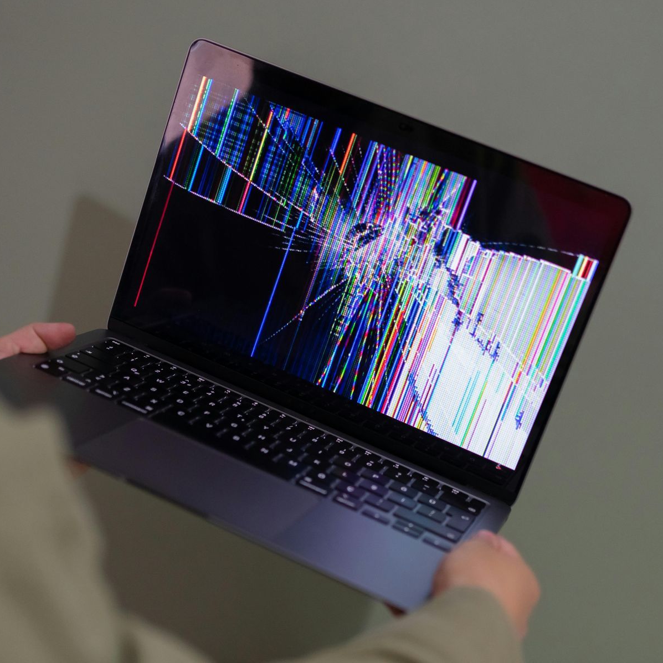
Distance from the laptop @ (332, 327) to the laptop keyboard @ (272, 441)? Tell me briefly.
~8.0 cm
Estimate how far from the lens the laptop is. Tell me briefly.
Maybe 61.8 cm.
Find the distance between the trackpad and the camera. Tell me briefly.
Depth: 53.1 cm.
Determine whether the spot at pixel (360, 166) is located at a distance greater than 30 cm from the camera. Answer yes or no.
yes
Camera distance of the laptop keyboard? Tell me briefly.
58.3 cm from the camera.
how far away is the spot at pixel (630, 126) from the camera in this shot
Tell me briefly.
Looks like 62.8 cm.
I'd like the distance from the camera to the spot at pixel (568, 27). Answer in a sentence.
It's 62.7 cm away.
